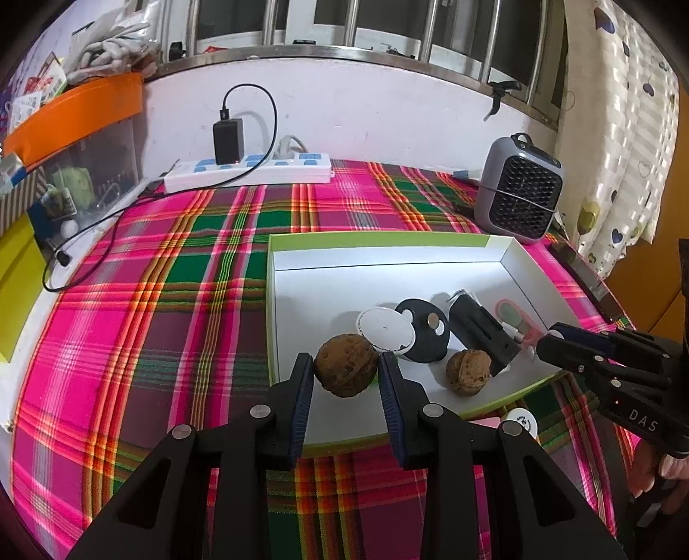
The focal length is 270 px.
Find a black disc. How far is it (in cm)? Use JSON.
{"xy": [429, 349], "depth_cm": 15.9}
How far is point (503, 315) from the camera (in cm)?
18.4
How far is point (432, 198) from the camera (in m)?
0.365
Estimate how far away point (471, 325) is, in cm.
17.0
